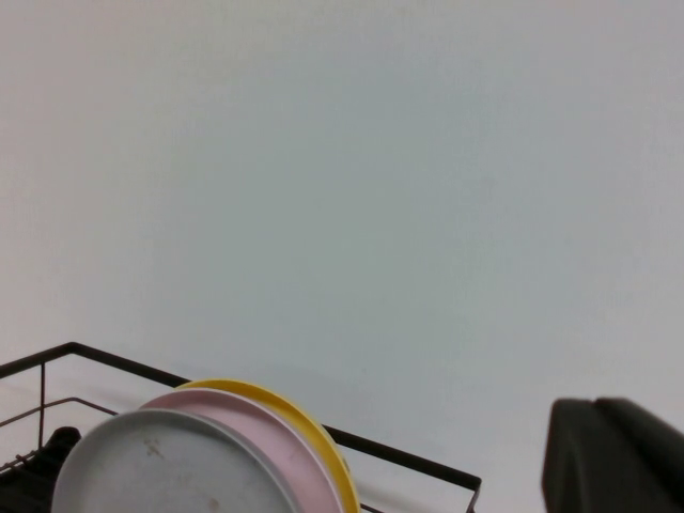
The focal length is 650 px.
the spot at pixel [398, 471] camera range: 58.0 centimeters
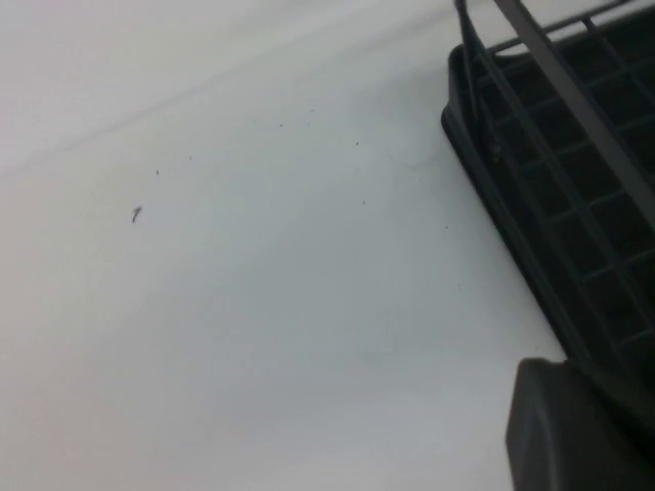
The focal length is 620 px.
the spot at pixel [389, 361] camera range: 30.6 centimeters
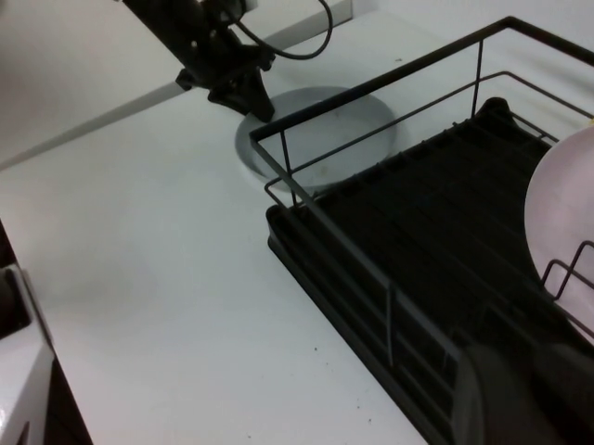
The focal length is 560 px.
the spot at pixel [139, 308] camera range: 50.8 centimeters
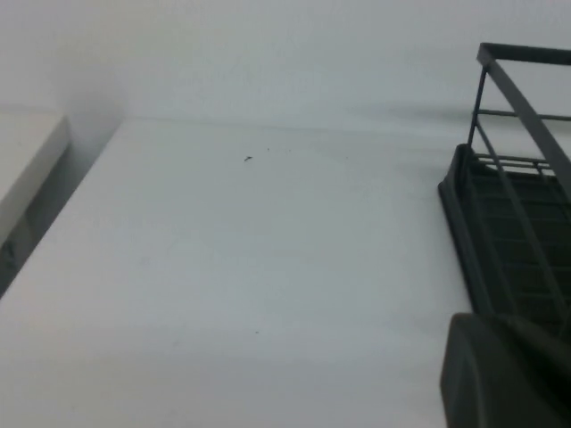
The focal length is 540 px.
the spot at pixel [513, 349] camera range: 9.3 centimeters
